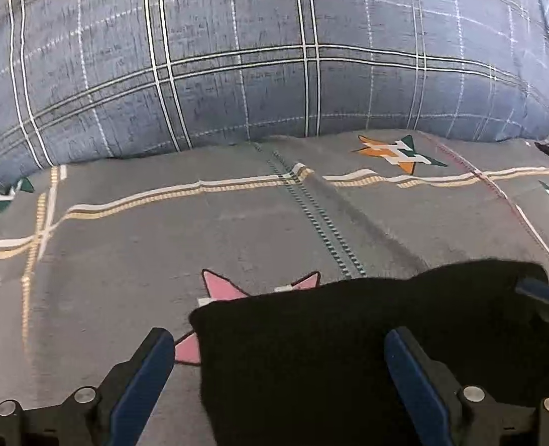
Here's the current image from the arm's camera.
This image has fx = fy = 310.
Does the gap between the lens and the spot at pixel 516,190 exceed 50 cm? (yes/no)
No
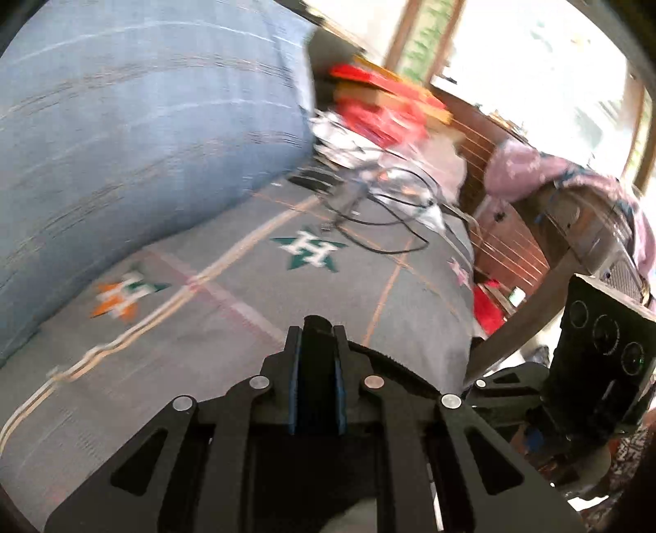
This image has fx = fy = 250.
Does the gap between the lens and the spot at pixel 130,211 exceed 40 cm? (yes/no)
No
